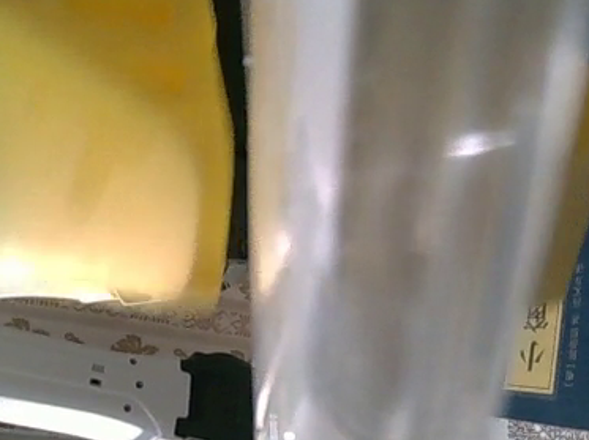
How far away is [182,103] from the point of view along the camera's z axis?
6.1 centimetres

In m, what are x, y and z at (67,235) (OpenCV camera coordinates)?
(-0.023, 0.002, 0.062)

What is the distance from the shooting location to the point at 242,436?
43.2 centimetres

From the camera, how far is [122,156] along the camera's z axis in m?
0.06

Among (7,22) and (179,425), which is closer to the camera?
(7,22)

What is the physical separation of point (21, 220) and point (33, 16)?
0.02 meters

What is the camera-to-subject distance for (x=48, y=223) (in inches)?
2.44

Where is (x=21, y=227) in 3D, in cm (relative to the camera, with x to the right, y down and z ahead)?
(-2.8, 0.1, 6.3)

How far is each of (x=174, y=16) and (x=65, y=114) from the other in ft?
0.05

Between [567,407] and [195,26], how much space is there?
0.26 metres

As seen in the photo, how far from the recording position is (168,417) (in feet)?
1.36

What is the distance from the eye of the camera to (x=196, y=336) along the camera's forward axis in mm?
778

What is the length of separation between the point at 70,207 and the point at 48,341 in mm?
374

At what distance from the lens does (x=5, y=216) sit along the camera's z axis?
0.06m

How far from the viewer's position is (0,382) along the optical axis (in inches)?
14.50

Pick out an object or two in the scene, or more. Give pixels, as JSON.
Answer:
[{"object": "wrapper", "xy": [427, 218]}]
